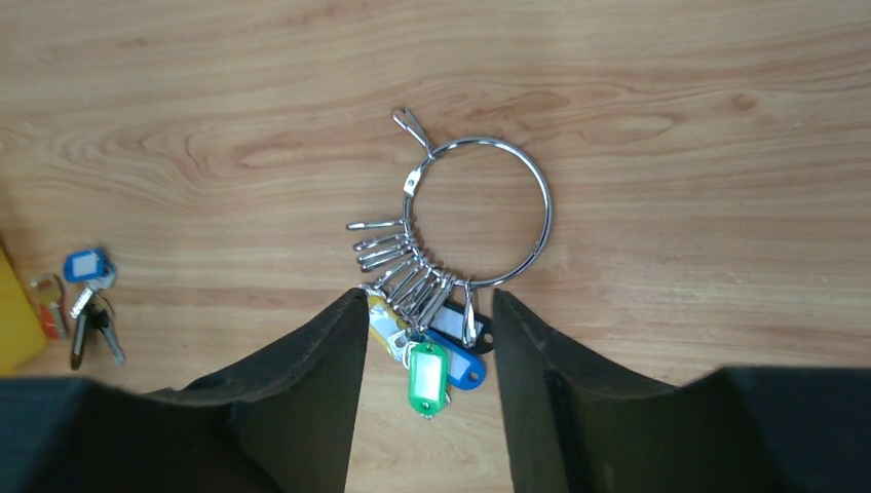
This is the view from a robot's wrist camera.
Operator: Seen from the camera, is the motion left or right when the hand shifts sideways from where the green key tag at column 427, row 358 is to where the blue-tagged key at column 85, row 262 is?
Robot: left
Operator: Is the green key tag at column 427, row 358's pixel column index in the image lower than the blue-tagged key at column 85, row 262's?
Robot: no
